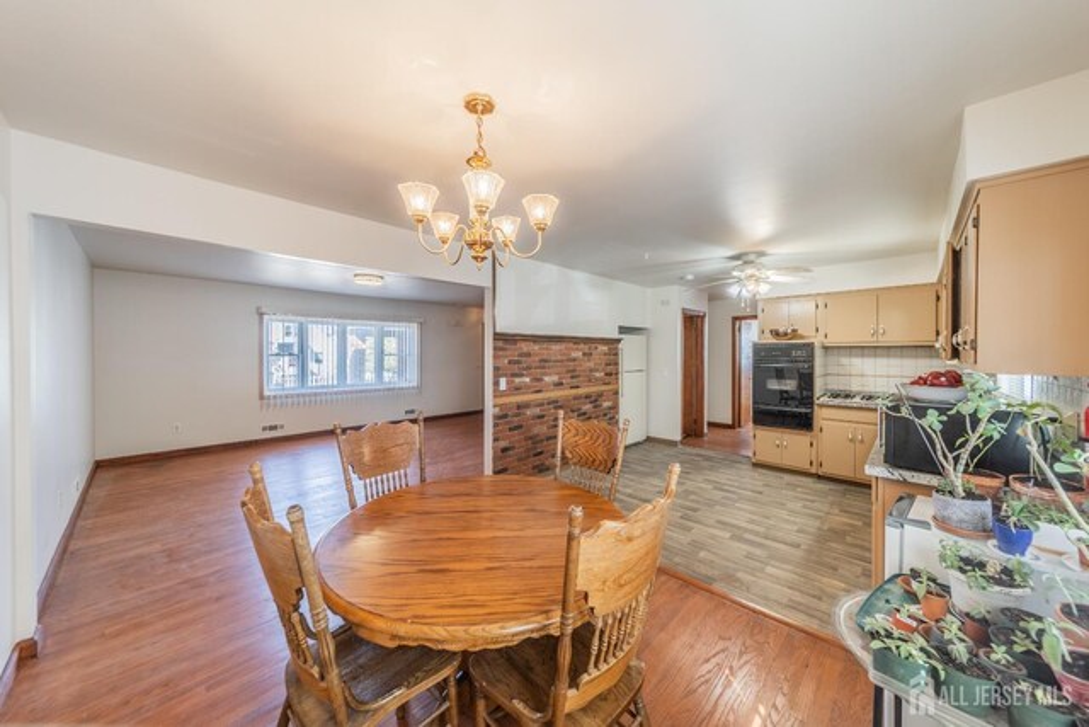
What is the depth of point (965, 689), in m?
0.75
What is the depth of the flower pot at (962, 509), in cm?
129.0
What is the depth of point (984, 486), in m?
1.51
